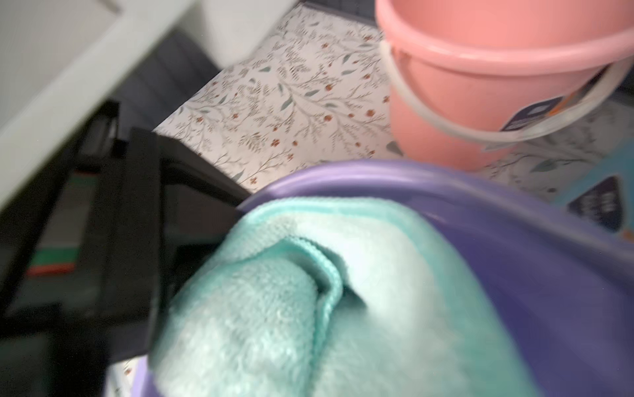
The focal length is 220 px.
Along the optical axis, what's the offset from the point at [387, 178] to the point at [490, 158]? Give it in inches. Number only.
7.3
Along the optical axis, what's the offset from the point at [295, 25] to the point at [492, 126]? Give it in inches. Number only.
-14.6
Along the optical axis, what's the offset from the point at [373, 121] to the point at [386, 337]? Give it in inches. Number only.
-12.8
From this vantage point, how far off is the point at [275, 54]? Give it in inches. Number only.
21.0
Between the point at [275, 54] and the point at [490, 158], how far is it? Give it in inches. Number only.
19.0
